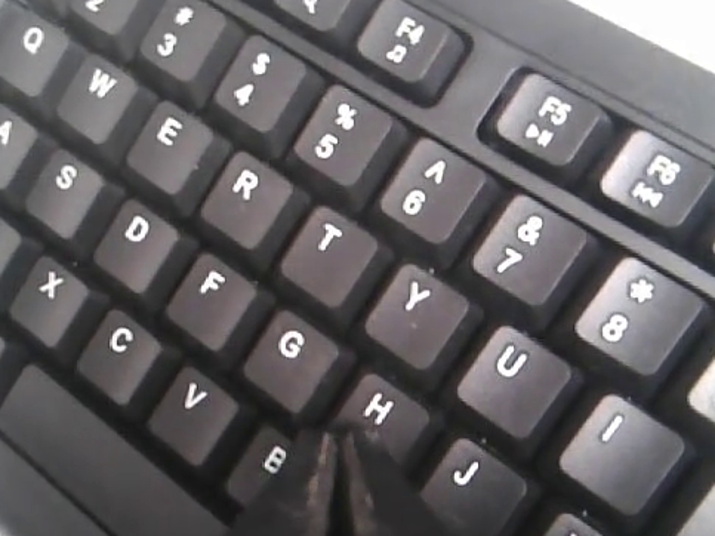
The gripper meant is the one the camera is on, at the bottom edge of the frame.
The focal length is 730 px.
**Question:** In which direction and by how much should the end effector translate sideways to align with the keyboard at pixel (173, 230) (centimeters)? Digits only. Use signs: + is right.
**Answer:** -3

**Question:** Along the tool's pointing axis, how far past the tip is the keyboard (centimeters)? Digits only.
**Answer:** 3

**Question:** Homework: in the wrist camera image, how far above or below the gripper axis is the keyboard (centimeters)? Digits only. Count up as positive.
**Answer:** +4

